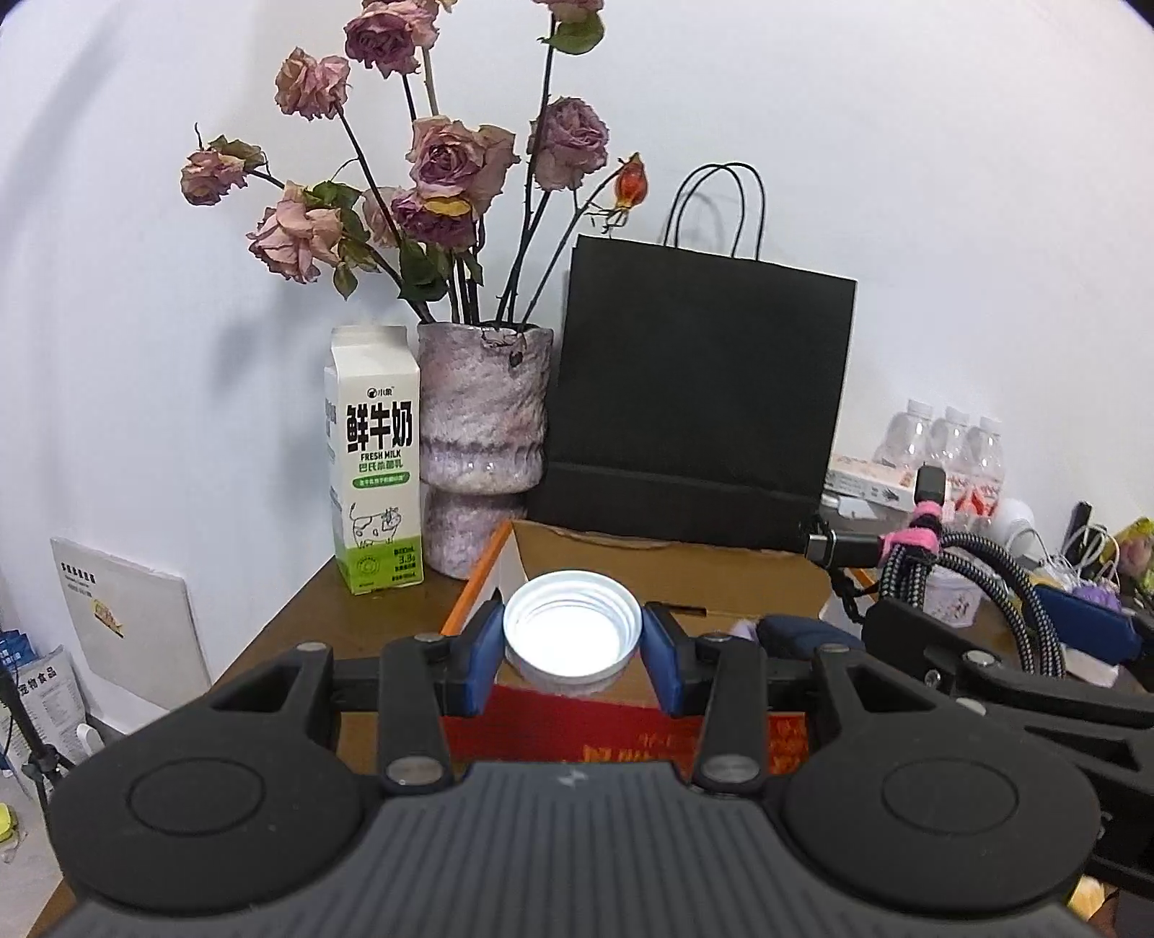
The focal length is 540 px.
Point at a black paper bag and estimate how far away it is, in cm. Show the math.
Position in the image: (694, 398)
Edge pixels: (668, 539), (718, 256)
Size in pixels = √((718 − 668)² + (539 − 256)²) = 287 px
Actual size ≈ 25.8 cm
Distance from the camera = focal length × actual size / size in pixels = 540 × 25.8 / 287 = 48.5 cm
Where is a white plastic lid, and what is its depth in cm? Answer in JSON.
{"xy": [570, 623], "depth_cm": 14.7}
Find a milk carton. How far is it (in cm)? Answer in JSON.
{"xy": [370, 372], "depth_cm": 41.8}
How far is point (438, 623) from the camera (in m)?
0.437
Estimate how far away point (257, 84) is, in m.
0.466
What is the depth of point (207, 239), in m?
0.531
